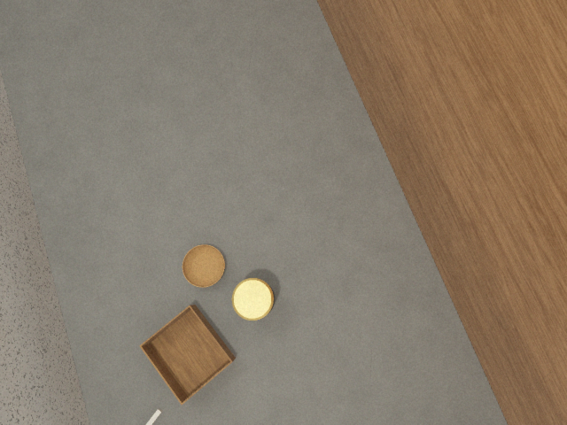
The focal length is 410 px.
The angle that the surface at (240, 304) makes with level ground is 1°.
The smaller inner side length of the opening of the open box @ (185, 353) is 4.4 inches.
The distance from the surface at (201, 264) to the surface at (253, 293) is 6.7 inches.
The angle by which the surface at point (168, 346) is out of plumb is 90°.
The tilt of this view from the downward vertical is 12°.
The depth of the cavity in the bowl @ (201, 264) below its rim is 0.8 inches.
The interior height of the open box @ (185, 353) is 1.9 inches.
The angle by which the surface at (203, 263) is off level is 0°.
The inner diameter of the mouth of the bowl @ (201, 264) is 3.2 inches.
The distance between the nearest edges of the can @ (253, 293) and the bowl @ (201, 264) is 1.8 inches.
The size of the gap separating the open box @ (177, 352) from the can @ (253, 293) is 2.6 inches.
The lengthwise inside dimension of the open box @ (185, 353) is 5.0 inches.
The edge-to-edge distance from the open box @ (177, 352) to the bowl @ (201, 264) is 1.4 inches.
